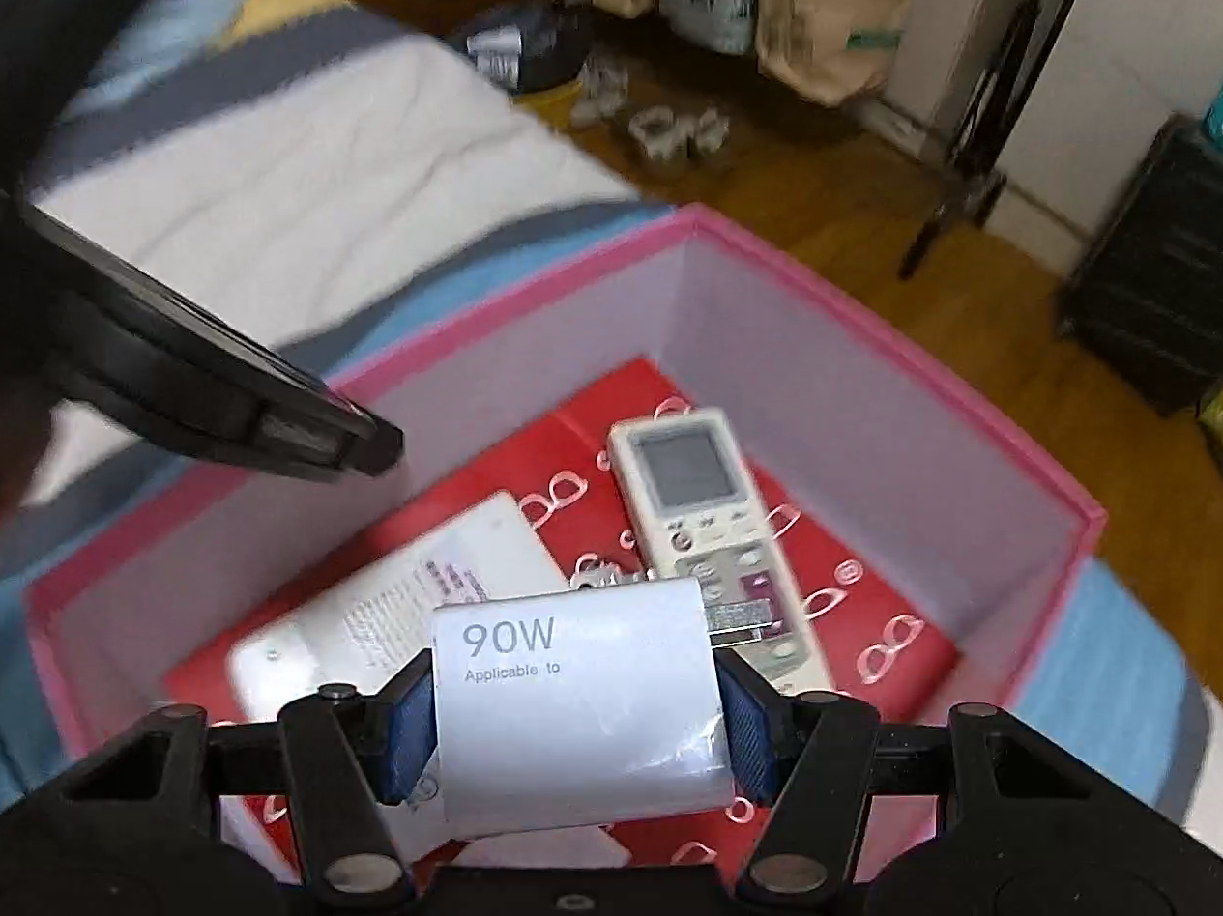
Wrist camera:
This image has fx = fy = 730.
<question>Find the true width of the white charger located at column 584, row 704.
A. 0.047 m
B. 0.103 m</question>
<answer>A</answer>
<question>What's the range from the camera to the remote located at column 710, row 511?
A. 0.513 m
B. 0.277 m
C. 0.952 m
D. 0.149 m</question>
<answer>B</answer>
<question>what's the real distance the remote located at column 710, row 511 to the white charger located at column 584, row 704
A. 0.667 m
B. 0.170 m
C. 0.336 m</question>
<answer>B</answer>
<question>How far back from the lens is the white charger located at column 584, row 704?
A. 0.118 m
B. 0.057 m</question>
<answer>A</answer>
